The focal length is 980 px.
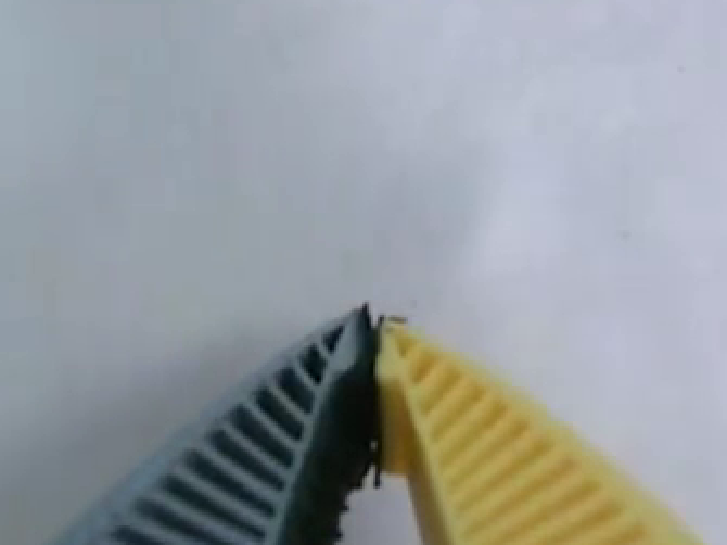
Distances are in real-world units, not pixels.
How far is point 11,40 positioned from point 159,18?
0.023 meters

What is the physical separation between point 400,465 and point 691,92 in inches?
2.51

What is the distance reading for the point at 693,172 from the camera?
13.1 cm

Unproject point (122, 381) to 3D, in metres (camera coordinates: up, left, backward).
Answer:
(-0.015, 0.034, -0.146)

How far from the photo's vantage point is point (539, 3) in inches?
5.33

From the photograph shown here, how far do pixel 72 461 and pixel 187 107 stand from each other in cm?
5.3

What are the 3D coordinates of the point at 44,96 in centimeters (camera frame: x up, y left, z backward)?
(2.7, 4.8, -15.0)

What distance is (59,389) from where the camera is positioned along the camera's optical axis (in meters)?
0.148

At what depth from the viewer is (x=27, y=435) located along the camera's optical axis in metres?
0.149

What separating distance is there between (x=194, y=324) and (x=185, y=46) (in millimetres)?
41

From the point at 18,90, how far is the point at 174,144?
2.6cm

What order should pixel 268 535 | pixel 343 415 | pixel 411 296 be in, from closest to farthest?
pixel 268 535
pixel 343 415
pixel 411 296

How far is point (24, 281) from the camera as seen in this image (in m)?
0.150

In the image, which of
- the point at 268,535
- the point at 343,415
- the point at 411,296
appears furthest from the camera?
the point at 411,296

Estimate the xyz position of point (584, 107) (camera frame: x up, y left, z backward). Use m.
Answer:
(0.023, -0.031, -0.134)

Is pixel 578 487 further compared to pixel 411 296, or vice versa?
pixel 411 296

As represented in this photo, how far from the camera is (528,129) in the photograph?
0.135 meters

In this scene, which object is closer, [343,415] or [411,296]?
[343,415]

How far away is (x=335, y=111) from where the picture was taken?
0.141 metres

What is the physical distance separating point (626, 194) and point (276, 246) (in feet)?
0.164

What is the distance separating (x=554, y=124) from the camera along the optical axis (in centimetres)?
13.4

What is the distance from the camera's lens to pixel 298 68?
0.143 meters

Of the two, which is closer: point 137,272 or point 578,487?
point 578,487
